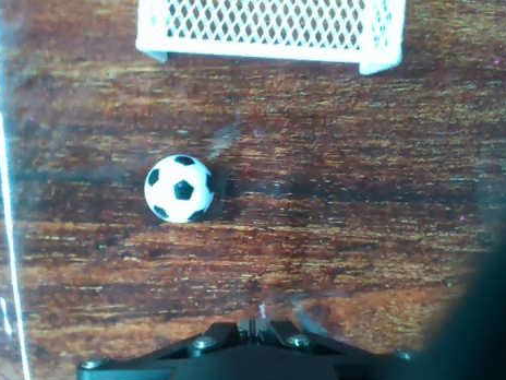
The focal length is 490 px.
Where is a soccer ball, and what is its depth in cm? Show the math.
Location: (178, 187)
Opposite edges: (144, 188), (213, 188)
Size in pixels = 213 - 144 = 69 px
True size ≈ 3.6 cm
Depth = focal length * true size / size in pixels = 490 * 3.6 / 69 = 25.6 cm
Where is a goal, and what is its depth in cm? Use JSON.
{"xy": [316, 31], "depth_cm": 26.8}
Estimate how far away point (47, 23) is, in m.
0.269
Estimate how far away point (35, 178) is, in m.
0.282
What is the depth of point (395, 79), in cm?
27.4
